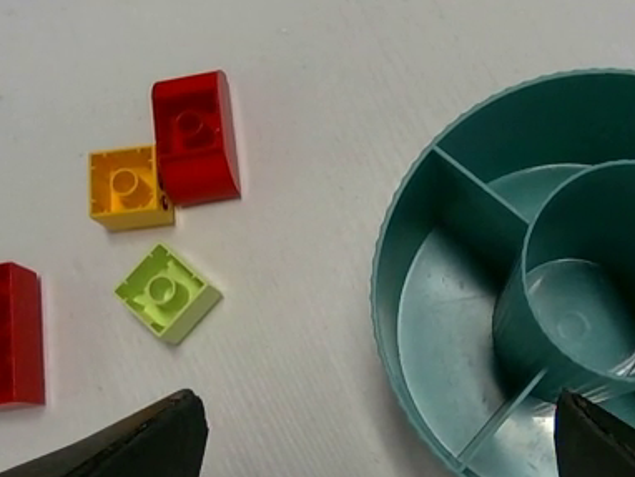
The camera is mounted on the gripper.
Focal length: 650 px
Side of the gripper the teal divided bowl at pixel (569, 233) is on (as seen in the image): right
The side of the image the green lego at pixel (163, 291) must move toward to reach the teal divided bowl at pixel (569, 233) is the right.
